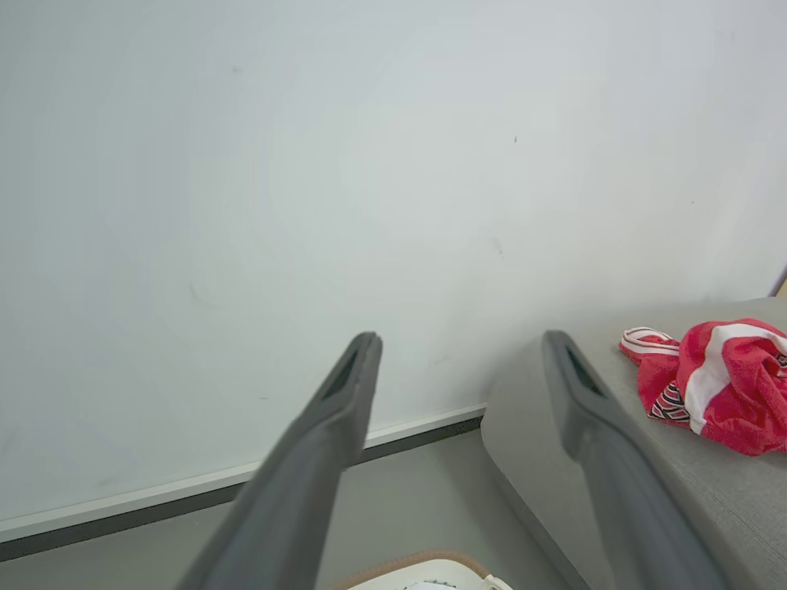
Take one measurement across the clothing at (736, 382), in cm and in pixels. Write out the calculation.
Actual size ≈ 14.8 cm
Endpoints: (714, 440), (761, 322)
Apparent size = √((761 - 714)² + (440 - 322)²) = 127 px
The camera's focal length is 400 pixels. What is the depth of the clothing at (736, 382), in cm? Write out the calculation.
Distance = focal length · actual size / apparent size = 400 · 14.8 / 127 = 46.6 cm
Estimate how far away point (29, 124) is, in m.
0.315
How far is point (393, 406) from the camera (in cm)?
72.5
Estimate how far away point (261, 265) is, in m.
0.480
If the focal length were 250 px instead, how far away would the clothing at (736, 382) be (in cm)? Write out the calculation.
Distance = focal length · actual size / apparent size = 250 · 14.8 / 127 = 29.1 cm
